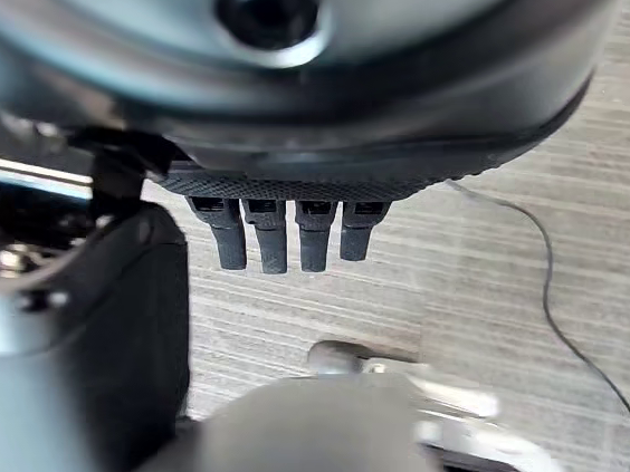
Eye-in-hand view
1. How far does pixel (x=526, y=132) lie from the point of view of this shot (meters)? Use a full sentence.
The camera sees pixel (x=526, y=132) at a depth of 0.070 m.
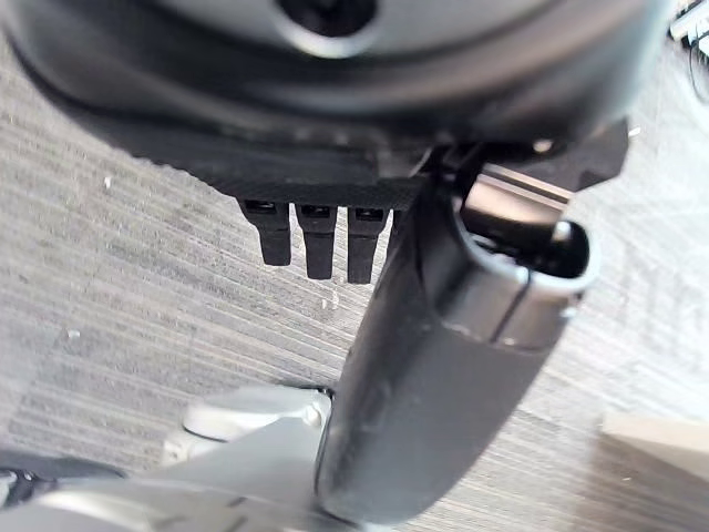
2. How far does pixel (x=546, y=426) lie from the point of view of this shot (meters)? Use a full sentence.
The camera sees pixel (x=546, y=426) at a depth of 0.685 m.
